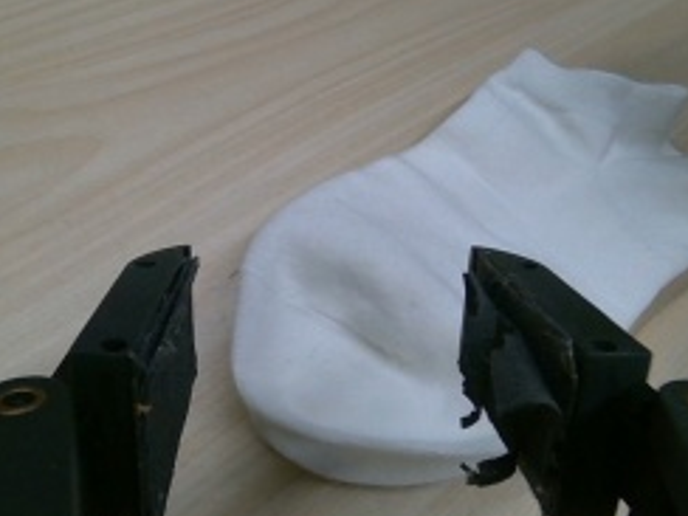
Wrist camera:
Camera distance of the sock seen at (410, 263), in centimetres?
15.1cm
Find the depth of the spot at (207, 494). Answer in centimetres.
12.4cm
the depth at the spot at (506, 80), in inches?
8.5in
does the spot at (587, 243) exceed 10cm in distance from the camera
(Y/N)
Y
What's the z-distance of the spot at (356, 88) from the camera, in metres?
0.215m
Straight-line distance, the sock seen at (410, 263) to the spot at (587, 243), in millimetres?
67mm
